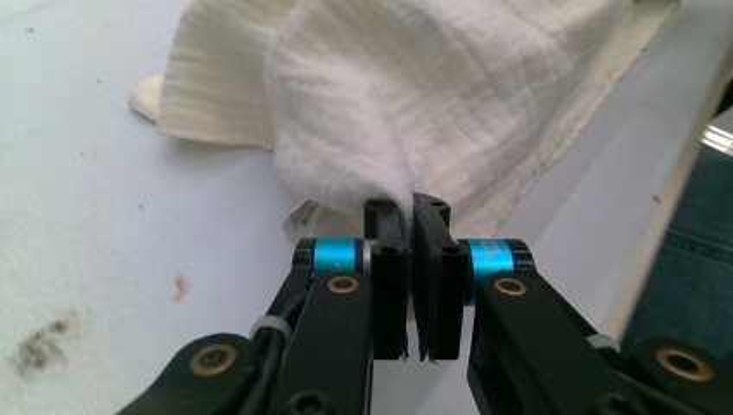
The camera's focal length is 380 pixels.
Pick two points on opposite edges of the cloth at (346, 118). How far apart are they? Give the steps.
True span ~ 23.4 cm
Opposite edges: (158, 118), (588, 118)
Apparent span = 588 - 158 = 430 px
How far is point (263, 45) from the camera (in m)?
0.169
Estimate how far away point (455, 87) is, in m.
0.158
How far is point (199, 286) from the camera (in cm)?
16.5
